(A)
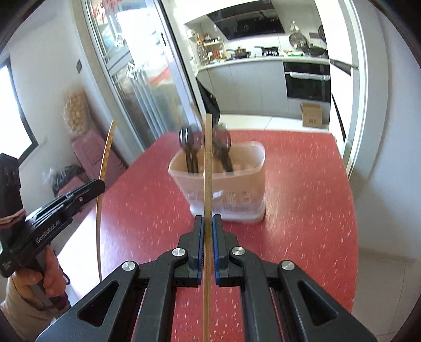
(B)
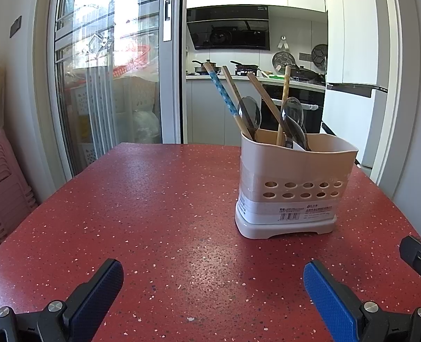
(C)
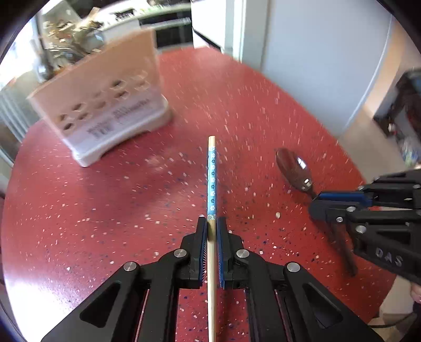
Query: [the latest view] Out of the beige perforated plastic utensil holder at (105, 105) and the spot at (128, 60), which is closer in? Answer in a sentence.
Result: Out of the beige perforated plastic utensil holder at (105, 105) and the spot at (128, 60), closest to the camera is the spot at (128, 60).
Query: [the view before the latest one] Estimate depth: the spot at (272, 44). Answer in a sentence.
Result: In camera coordinates, the spot at (272, 44) has a depth of 201.0 centimetres.
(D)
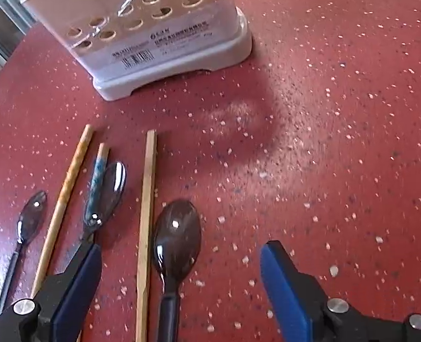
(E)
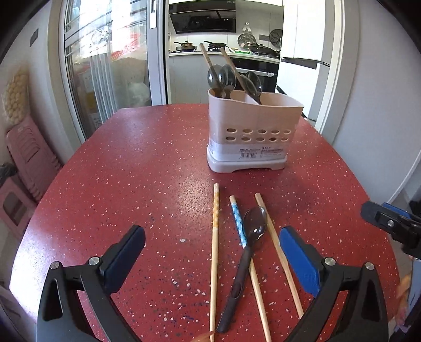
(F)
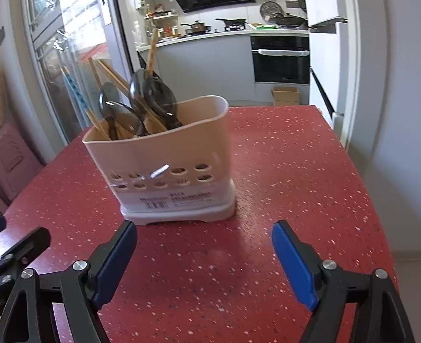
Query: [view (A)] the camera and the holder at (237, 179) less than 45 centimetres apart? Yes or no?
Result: Yes
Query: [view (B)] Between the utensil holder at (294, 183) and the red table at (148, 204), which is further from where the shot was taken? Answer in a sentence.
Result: Between the utensil holder at (294, 183) and the red table at (148, 204), the one that lies farther from the camera is the red table.
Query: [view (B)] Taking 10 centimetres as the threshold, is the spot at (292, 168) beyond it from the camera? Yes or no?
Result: Yes
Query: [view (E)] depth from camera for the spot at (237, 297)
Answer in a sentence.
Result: Measured from the camera, the spot at (237, 297) is 13.8 centimetres away.
